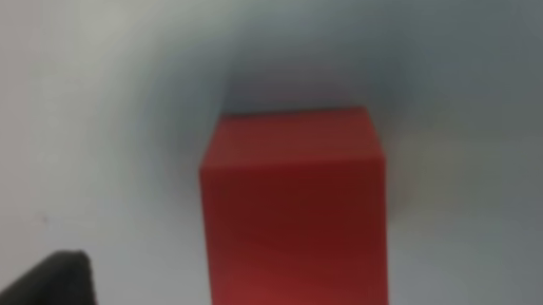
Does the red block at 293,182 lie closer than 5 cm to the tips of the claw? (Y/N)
Y.
